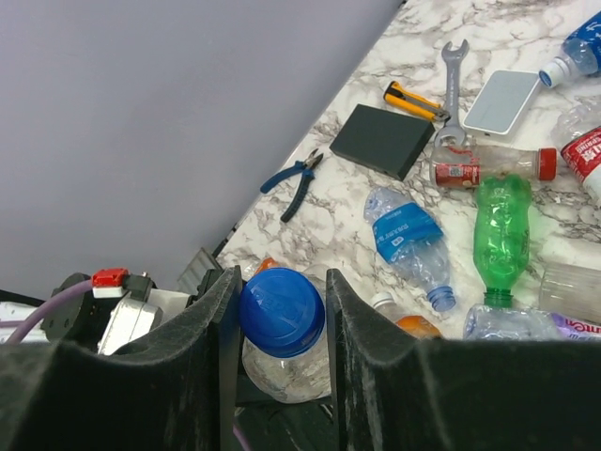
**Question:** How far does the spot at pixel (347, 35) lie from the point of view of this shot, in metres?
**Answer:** 0.764m

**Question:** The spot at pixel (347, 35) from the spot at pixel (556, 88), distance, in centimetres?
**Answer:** 42.1cm

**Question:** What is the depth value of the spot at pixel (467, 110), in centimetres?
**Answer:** 57.2cm

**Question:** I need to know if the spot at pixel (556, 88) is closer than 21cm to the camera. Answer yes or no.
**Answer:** No

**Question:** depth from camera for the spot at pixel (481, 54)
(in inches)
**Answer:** 23.5in

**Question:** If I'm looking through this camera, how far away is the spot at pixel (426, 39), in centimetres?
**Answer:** 67.7cm

